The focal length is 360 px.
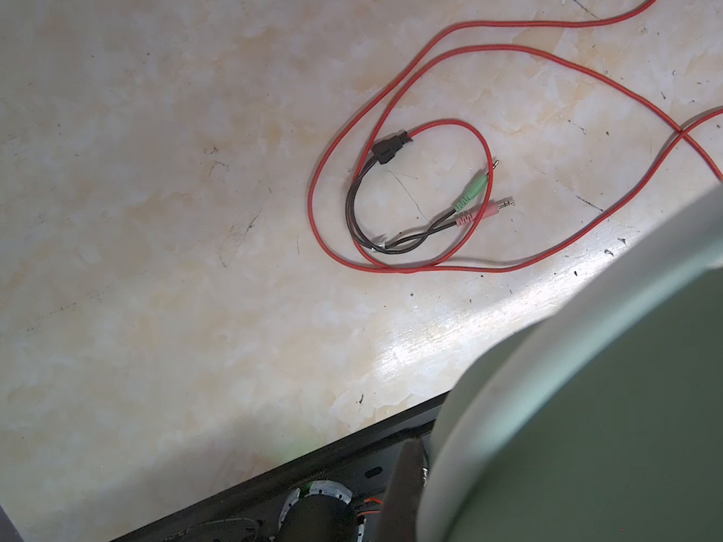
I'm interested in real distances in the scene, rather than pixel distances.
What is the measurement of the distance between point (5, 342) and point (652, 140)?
535mm

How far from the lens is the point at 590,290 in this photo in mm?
59

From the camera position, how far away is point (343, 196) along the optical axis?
0.946ft

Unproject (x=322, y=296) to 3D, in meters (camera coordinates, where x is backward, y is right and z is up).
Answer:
(-0.305, -0.028, -0.018)

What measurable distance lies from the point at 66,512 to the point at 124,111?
1.044 feet

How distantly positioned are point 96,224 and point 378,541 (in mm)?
333

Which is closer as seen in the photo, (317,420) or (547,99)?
(547,99)

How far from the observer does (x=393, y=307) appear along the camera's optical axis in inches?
11.74

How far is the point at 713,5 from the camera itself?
8.75 inches

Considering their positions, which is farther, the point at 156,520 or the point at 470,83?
the point at 156,520

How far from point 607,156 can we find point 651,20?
0.10 m

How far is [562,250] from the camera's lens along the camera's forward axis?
0.27 m

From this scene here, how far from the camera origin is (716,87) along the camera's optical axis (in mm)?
231

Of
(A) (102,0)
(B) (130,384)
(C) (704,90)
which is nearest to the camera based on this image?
(C) (704,90)

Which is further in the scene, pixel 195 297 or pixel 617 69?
pixel 195 297

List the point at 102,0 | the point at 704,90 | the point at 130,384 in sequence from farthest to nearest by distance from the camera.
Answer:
the point at 130,384 → the point at 102,0 → the point at 704,90

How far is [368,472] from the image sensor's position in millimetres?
317

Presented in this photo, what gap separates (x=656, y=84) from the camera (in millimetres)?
238

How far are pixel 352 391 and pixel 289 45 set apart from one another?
258 mm

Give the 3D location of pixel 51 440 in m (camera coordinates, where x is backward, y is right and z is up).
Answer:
(-0.358, -0.249, -0.130)

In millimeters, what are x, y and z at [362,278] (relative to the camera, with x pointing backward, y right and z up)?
(-298, 3, -5)

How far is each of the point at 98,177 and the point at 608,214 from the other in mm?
396

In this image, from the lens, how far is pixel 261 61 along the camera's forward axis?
0.919 feet
